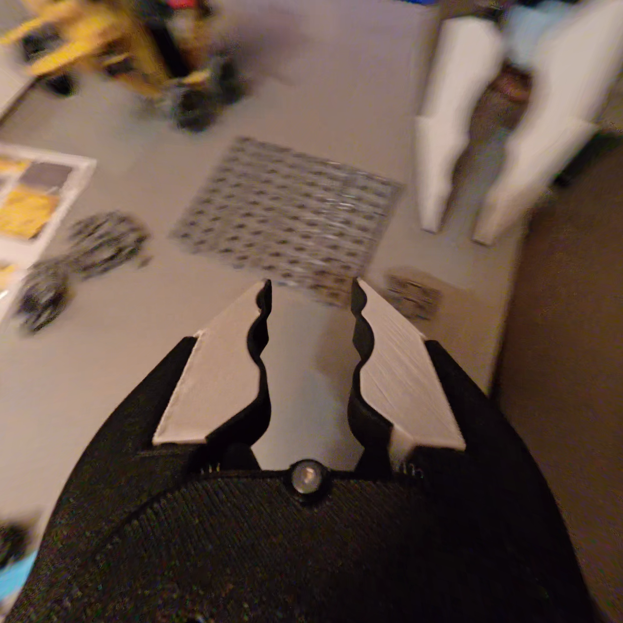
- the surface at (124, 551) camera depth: 4cm
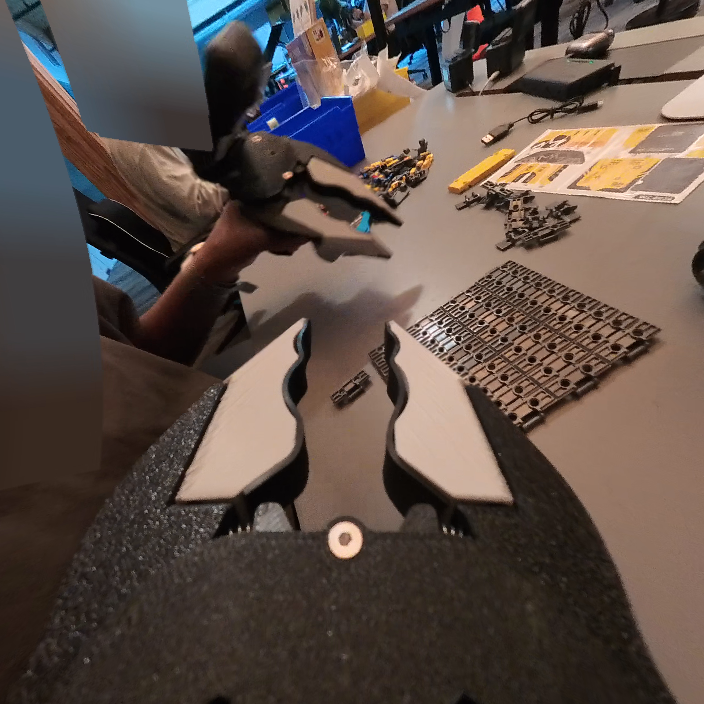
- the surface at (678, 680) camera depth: 11cm
